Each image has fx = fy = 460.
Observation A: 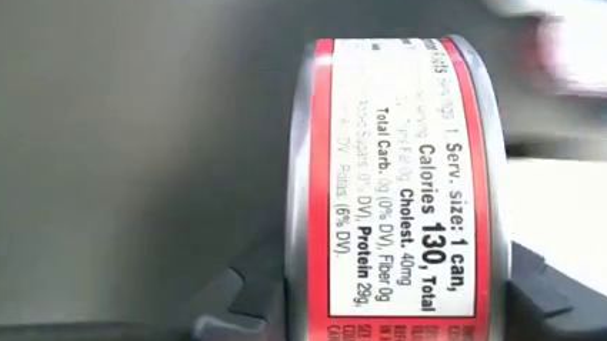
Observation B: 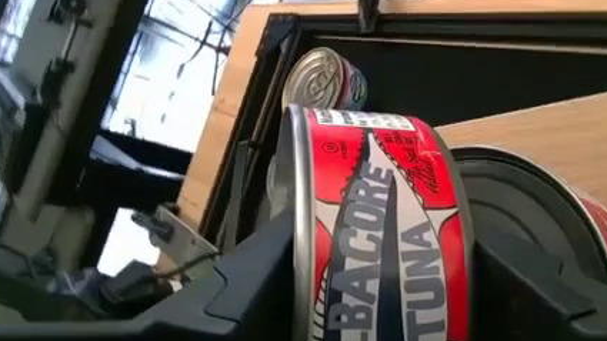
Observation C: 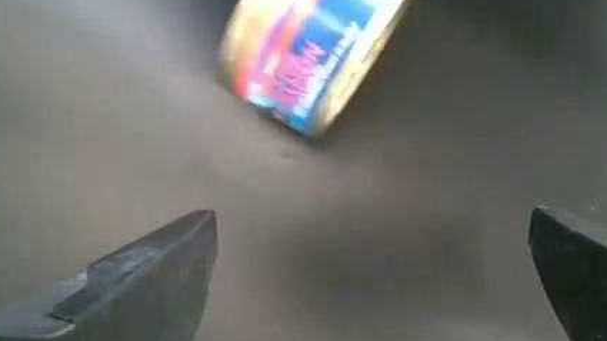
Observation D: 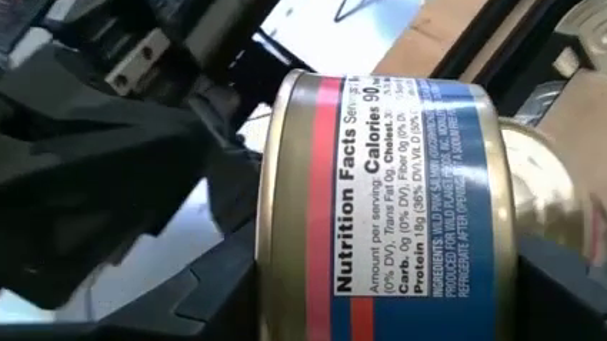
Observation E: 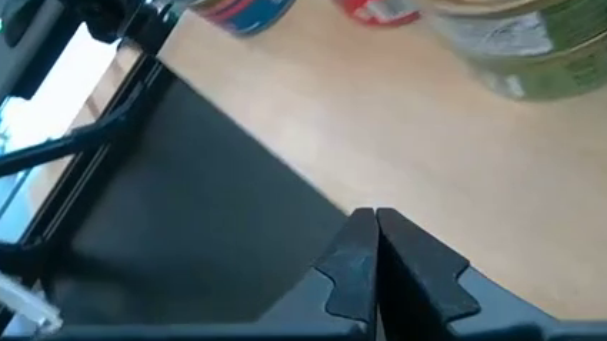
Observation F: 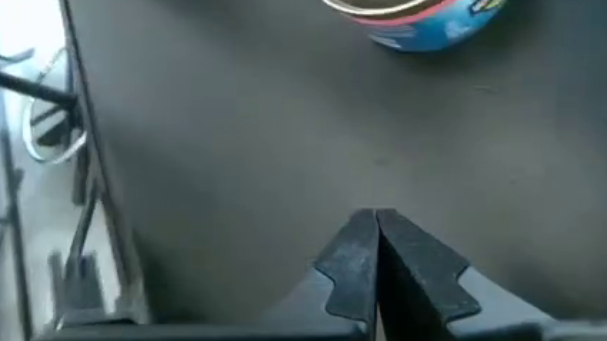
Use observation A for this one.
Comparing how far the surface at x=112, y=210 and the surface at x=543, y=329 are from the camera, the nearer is the surface at x=543, y=329.
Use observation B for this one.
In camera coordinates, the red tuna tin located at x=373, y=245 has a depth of 8.2 cm.
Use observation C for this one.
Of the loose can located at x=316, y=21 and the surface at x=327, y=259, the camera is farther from the surface at x=327, y=259.
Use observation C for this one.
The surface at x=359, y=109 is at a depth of 23.7 cm.
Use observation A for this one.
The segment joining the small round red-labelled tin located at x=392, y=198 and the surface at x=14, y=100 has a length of 27.5 cm.
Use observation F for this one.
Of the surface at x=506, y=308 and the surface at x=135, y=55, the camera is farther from the surface at x=135, y=55.
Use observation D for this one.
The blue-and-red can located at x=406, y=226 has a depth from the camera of 7.7 cm.
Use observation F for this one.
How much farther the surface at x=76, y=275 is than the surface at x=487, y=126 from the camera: 7.6 cm.
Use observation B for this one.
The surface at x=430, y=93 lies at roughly 39.9 cm from the camera.
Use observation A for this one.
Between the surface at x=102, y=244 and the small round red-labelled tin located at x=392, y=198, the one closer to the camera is the small round red-labelled tin located at x=392, y=198.
